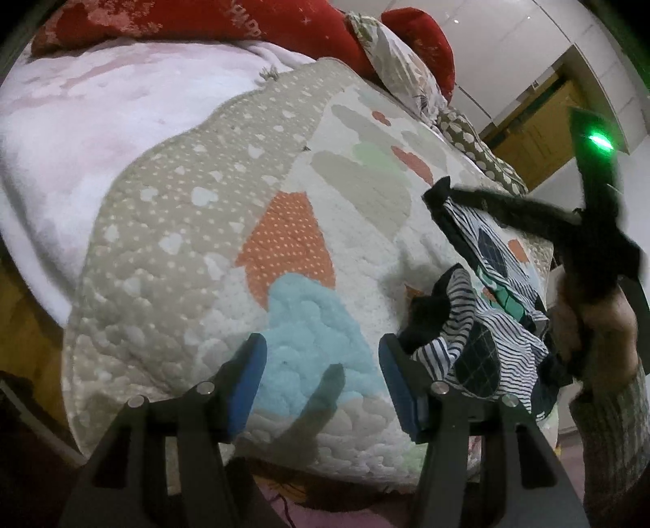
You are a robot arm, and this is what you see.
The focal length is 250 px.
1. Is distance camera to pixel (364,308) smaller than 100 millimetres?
No.
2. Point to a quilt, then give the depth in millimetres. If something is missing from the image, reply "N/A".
(195,227), 124 millimetres
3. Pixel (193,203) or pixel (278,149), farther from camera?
pixel (278,149)
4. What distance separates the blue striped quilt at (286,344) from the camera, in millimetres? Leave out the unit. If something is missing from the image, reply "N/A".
N/A
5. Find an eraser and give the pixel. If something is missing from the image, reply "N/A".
N/A
